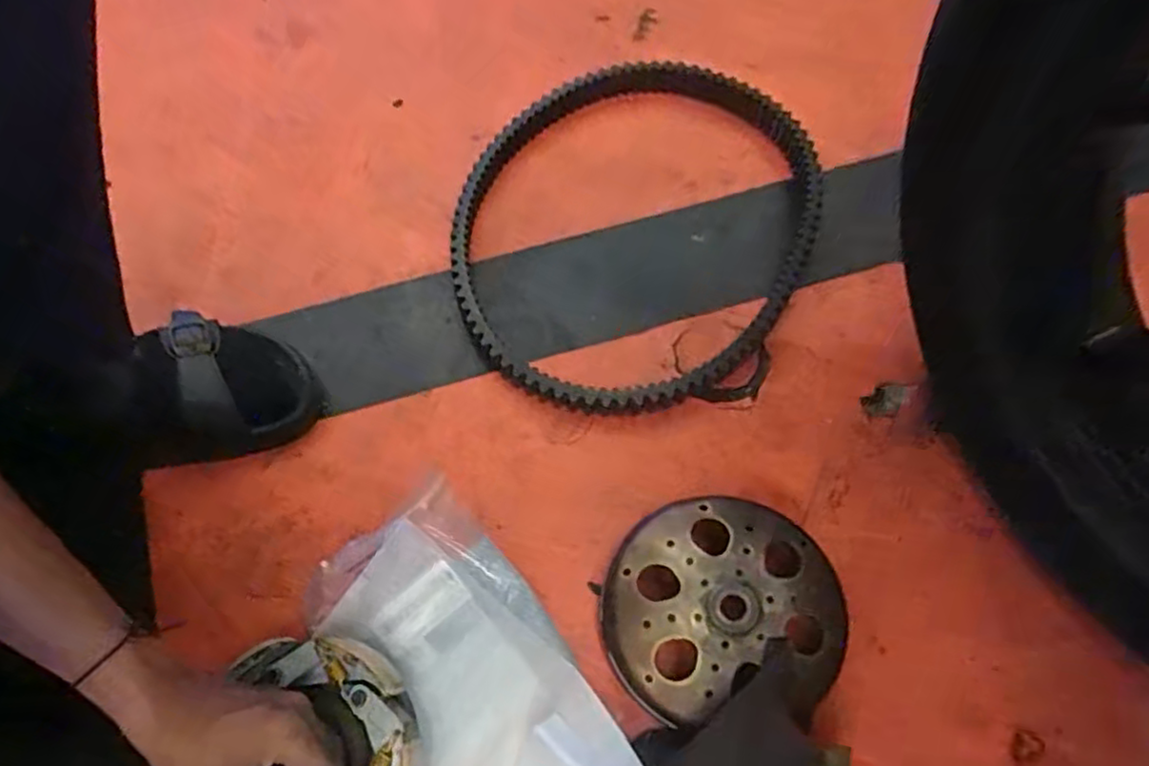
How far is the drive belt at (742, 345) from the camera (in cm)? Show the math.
Edges: (450, 233), (818, 233)
Real size: about 30.3 cm
Size in the image = 818 - 450 = 368 px
Focal length: about 670 px
Depth = focal length * real size / size in the image = 670 * 30.3 / 368 = 55.2 cm
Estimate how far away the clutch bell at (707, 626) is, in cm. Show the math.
Edges: (598, 615), (848, 615)
Real size: about 16.5 cm
Size in the image = 848 - 598 = 250 px
Depth = focal length * real size / size in the image = 670 * 16.5 / 250 = 44.2 cm
